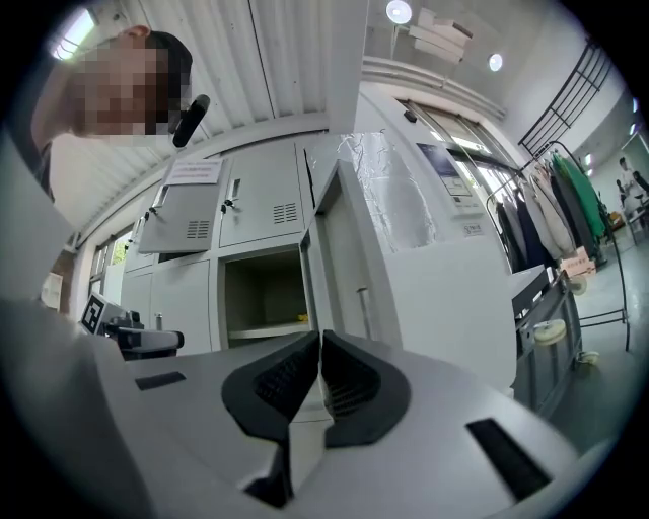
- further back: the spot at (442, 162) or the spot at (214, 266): The spot at (442, 162).
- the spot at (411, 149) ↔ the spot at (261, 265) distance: 162.8 cm.
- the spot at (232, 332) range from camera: 36.4 cm.
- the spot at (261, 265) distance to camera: 52.3 cm.
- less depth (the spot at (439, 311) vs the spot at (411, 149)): The spot at (439, 311).
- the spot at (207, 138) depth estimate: 114.4 cm.
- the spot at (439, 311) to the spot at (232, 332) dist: 52.6 cm.
